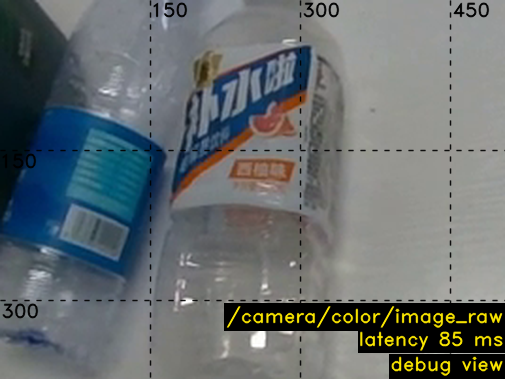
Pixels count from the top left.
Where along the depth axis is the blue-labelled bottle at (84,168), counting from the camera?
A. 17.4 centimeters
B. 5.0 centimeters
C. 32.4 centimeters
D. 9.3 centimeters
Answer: C. 32.4 centimeters
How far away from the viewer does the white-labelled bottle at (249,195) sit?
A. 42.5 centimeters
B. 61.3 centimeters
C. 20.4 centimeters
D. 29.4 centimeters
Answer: D. 29.4 centimeters
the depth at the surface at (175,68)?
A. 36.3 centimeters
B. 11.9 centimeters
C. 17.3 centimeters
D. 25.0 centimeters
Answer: A. 36.3 centimeters
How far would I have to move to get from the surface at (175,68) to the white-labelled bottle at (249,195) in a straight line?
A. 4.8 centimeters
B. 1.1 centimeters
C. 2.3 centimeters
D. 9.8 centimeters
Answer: D. 9.8 centimeters
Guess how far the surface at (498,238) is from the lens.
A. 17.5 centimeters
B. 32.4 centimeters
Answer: B. 32.4 centimeters
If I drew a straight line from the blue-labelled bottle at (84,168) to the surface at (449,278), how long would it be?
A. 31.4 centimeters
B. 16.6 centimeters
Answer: B. 16.6 centimeters
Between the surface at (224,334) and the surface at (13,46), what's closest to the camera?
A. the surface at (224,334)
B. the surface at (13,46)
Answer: A. the surface at (224,334)
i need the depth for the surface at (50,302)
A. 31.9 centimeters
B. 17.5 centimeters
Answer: A. 31.9 centimeters
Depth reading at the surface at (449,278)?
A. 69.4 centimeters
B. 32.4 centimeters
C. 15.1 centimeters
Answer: B. 32.4 centimeters
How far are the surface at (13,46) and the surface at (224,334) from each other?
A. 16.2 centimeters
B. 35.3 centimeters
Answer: A. 16.2 centimeters
